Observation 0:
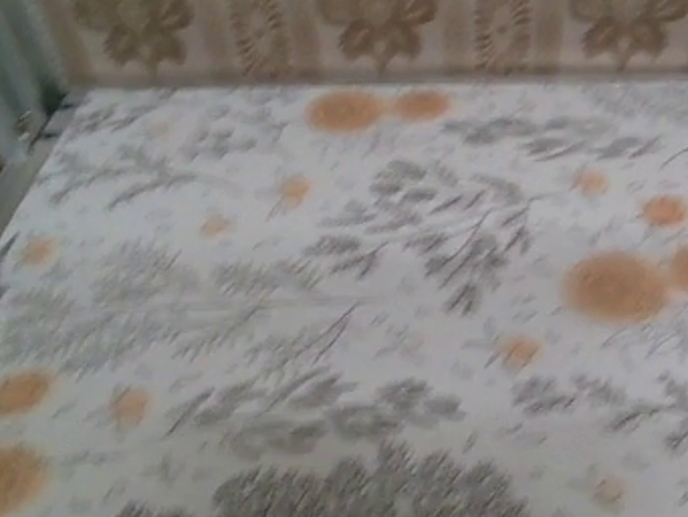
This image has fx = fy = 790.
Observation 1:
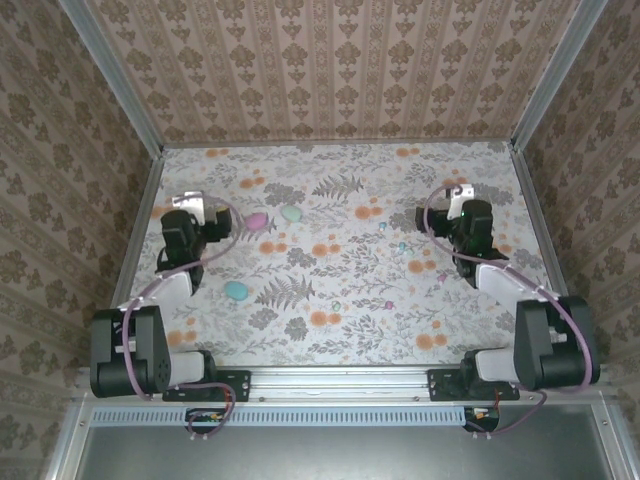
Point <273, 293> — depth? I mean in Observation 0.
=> 13.1 inches
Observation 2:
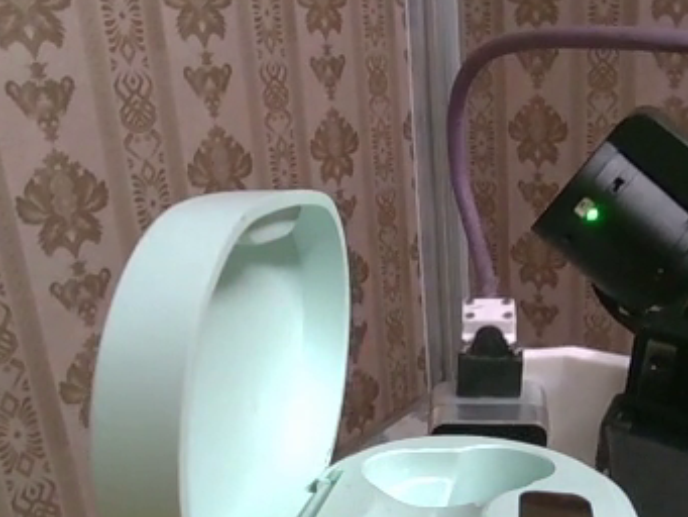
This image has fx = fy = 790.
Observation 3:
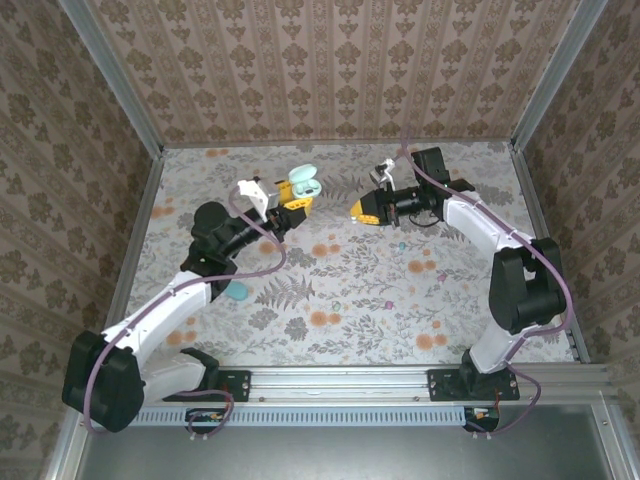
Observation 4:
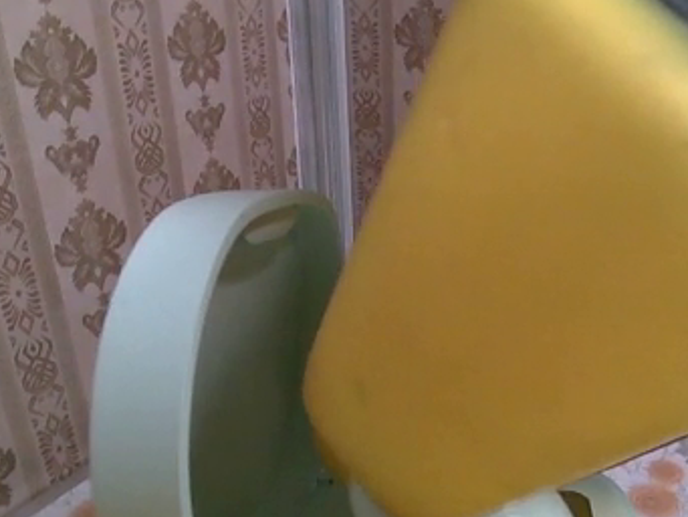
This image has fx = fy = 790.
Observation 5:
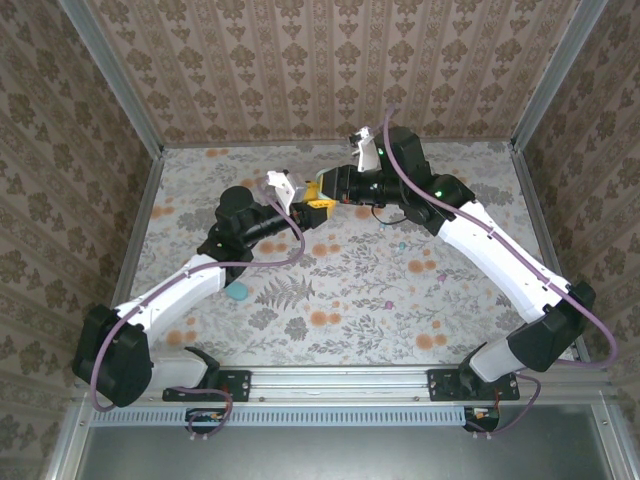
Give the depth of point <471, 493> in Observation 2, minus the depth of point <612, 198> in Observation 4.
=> 2.5 inches
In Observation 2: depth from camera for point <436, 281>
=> 35.7 inches
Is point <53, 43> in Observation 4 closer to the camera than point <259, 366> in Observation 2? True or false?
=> false
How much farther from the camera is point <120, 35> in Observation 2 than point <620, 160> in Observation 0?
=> 9.1 inches
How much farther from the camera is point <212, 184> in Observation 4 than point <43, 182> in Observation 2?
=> 7.2 inches
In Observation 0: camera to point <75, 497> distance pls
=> 10.8 inches
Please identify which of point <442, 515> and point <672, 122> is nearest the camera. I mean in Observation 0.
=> point <442, 515>
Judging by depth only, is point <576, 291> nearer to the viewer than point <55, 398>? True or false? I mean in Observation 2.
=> false
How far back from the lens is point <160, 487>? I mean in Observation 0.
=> 10.7 inches
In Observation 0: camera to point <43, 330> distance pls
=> 13.2 inches
